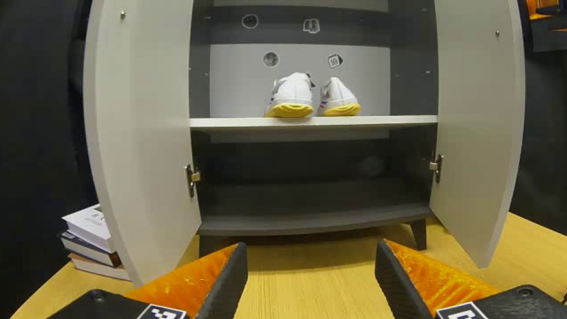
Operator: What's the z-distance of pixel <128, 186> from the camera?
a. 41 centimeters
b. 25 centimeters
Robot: b.
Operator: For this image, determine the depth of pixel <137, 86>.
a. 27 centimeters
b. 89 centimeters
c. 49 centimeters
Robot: a.
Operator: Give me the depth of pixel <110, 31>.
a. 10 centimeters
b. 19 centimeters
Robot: b.
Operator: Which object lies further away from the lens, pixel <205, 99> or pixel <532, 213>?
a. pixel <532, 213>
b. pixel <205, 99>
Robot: a.
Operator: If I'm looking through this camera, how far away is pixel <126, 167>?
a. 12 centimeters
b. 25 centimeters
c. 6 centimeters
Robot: b.
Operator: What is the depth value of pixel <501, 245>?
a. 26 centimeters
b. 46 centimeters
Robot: b.
